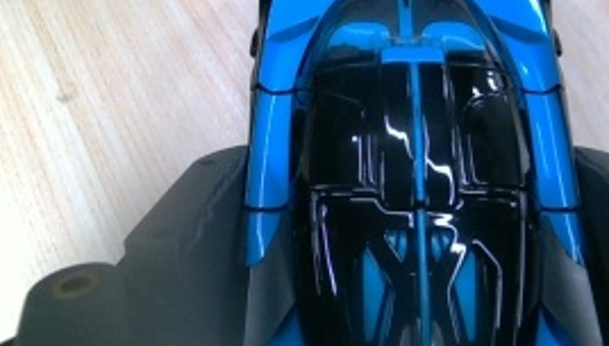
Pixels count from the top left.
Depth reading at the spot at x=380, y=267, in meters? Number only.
0.072

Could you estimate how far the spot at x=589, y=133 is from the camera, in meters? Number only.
0.116

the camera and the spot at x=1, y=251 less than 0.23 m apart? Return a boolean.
true

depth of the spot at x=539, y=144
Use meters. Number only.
0.079

